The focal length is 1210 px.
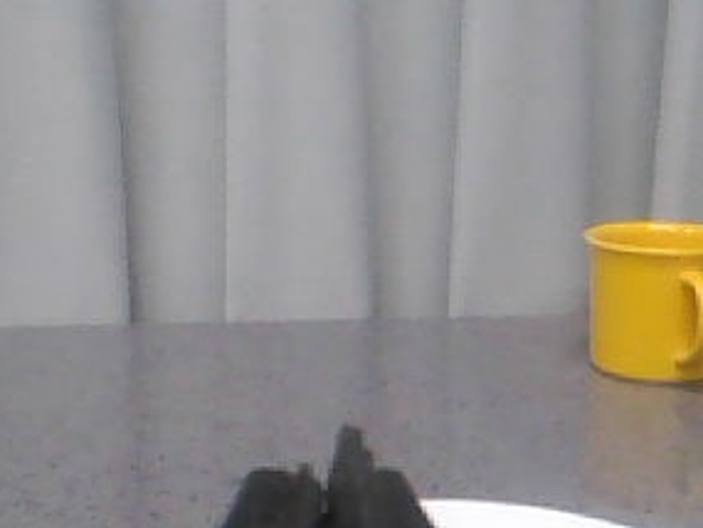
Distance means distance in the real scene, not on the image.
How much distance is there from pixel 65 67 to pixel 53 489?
0.30 meters

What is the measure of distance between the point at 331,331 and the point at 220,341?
66mm

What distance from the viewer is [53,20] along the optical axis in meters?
0.68

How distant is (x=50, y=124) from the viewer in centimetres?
69.3

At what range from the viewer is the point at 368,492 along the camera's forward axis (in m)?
0.11

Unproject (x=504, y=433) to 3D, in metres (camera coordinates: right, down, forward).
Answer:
(0.067, 0.075, 0.534)

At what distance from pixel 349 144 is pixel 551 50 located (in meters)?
0.13

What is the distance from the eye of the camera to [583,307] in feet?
2.44

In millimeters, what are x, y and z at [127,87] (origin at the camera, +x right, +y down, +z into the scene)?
(-132, -103, 709)

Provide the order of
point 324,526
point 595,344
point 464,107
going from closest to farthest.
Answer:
1. point 324,526
2. point 595,344
3. point 464,107

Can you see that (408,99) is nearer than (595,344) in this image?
No

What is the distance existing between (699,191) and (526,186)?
101 mm

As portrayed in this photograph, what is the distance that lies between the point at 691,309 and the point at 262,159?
10.27 inches

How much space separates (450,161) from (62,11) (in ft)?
0.79

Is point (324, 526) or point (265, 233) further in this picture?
point (265, 233)

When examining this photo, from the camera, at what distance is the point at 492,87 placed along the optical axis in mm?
699

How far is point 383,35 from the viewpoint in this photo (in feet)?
2.33

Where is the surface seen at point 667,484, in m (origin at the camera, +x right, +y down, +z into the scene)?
(0.124, 0.086, 0.476)

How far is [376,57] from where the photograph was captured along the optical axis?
71.2cm

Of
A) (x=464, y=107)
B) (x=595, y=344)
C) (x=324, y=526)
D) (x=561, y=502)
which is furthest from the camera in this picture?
(x=464, y=107)

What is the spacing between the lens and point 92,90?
691mm

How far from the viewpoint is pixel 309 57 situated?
0.70m

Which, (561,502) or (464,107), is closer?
(561,502)
